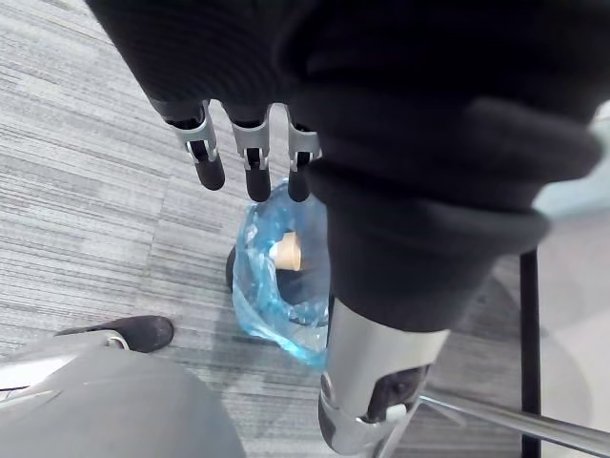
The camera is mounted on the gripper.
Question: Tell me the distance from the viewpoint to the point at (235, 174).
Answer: That's 0.625m.

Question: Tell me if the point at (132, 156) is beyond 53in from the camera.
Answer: no

